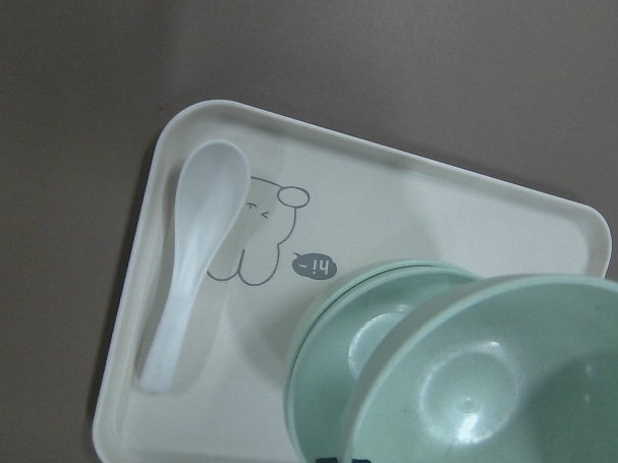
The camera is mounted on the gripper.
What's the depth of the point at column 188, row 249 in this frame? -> The point at column 188, row 249 is at a depth of 25.5 cm.
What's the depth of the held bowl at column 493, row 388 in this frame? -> The held bowl at column 493, row 388 is at a depth of 20.6 cm.
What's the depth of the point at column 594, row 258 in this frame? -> The point at column 594, row 258 is at a depth of 33.6 cm.
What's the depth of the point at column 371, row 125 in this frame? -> The point at column 371, row 125 is at a depth of 28.4 cm.
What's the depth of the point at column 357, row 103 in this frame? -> The point at column 357, row 103 is at a depth of 27.9 cm.
